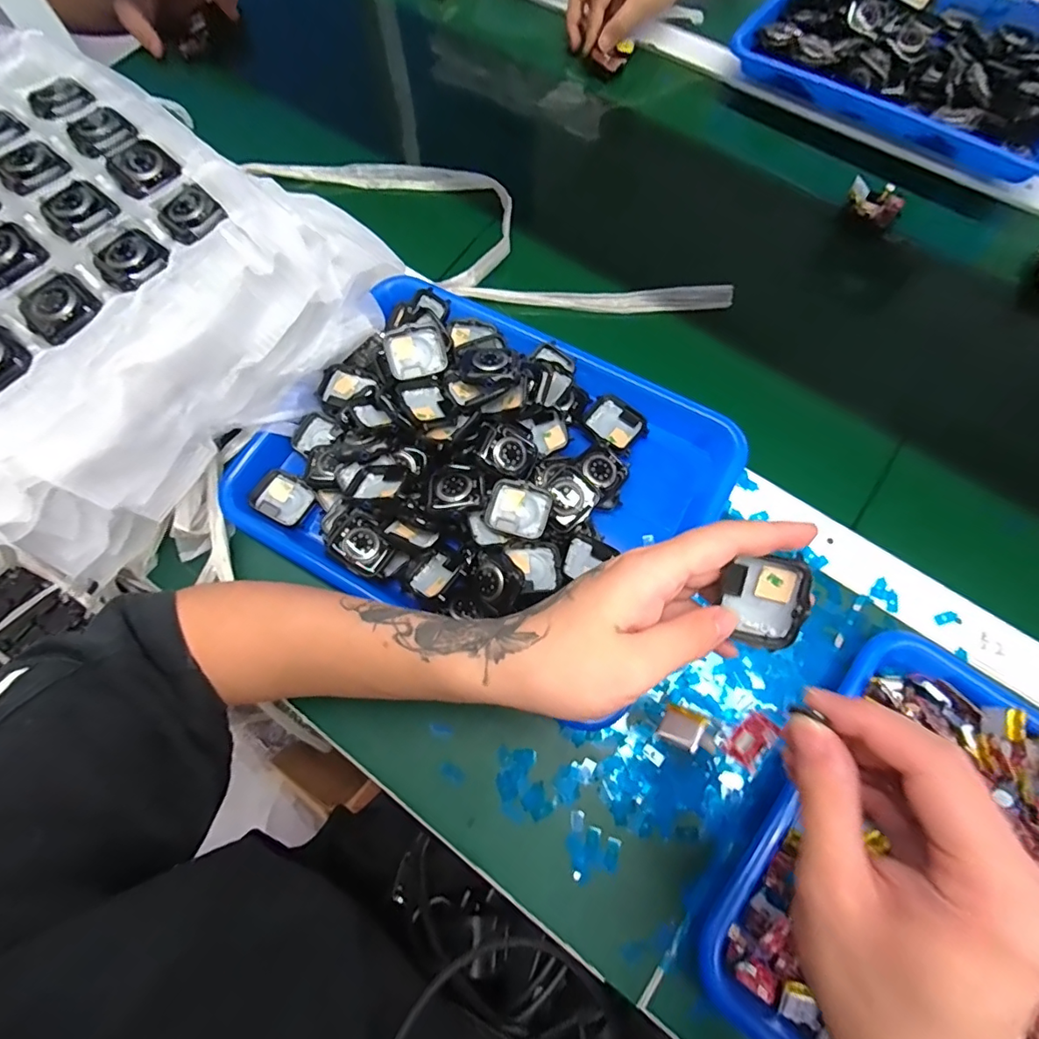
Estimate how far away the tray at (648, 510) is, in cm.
37.7
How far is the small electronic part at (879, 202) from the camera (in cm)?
48.9
